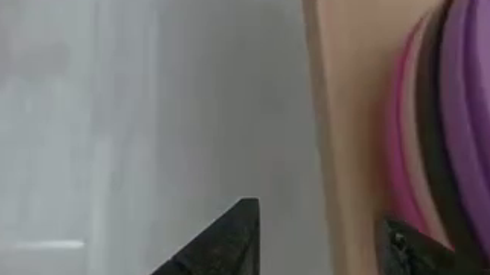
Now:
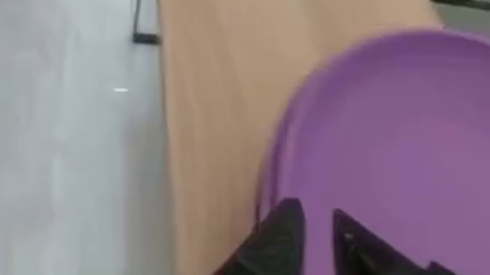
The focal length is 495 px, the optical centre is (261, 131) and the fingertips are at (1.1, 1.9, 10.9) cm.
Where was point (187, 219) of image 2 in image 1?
[337, 95]
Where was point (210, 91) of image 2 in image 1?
out of view
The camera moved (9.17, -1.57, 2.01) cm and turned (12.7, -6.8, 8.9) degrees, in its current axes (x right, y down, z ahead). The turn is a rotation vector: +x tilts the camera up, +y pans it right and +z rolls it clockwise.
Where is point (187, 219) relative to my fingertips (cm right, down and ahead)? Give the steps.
Same point in image 1: (337, 95)
Lens distortion: small
Corrected for the turn = (337, 95) rotated by (-12.7, 6.8, -8.9) degrees = (401, 189)
Disparity in x = 401 - 187 = 214 px
Pixels from centre = 401 - 261 = 140 px
Depth = (focal length × move right - pixels from centre × move ahead) / disparity = (495 × 9.17 - 140 × 2.01) / 214 = (4539.15 - 281.4) / 214 = 4257.75 / 214 = 19.9 cm
Right of the camera = (x - centre x) × depth / focal length = (187 - 261) × 19.9 / 495 = -3.0 cm
Down from the camera = (y - centre y) × depth / focal length = (219 - 131) × 19.9 / 495 = 3.5 cm
From the fingertips = (right, down, depth) - fingertips = (-3.0, 3.5, 19.9) - (1.1, 1.9, 10.9) = (-4.1, 1.6, 9.0) cm
Between the fingers? no
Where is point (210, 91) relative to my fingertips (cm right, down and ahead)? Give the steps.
Same point in image 1: out of view, so can't triangulate
Depth ≈ 24.6 cm
Right of the camera = (x - centre x) × depth / focal length = (210 - 261) × 24.6 / 495 = -2.5 cm
Down from the camera = (y - centre y) × depth / focal length = (91 - 131) × 24.6 / 495 = -2.0 cm
From the fingertips = (right, down, depth) - fingertips = (-2.5, -2.0, 24.6) - (1.1, 1.9, 10.9) = (-3.6, -3.9, 13.7) cm
Between the fingers? no
